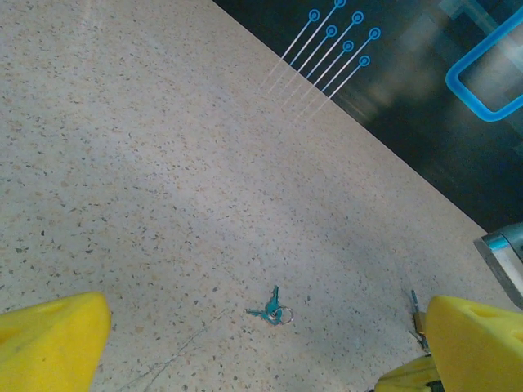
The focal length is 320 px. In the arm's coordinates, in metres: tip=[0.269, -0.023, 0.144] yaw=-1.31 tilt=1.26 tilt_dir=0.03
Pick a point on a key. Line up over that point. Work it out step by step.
Key: pixel (271, 310)
Where the gripper would land: (126, 384)
Offset right in the picture ≈ 0.098 m
Offset up in the picture ≈ 0.065 m
Picture right, in the arm's axes = (cos(yaw), sin(yaw)) = (cos(-1.31), sin(-1.31)) = (0.258, -0.966)
Picture up, in the arm's axes = (-sin(yaw), cos(yaw)) = (0.966, 0.258)
Move = offset right * picture right + offset up * picture up = 0.098 * (0.258, -0.966) + 0.065 * (0.966, 0.258) = (0.088, -0.078) m
Goal = tip + move = (0.269, -0.023) + (0.088, -0.078) = (0.357, -0.101) m
Distance to move = sqrt(0.088^2 + (-0.078)^2) = 0.118 m
Already lined up (within 0.02 m)? 0.118 >= 0.02, so no
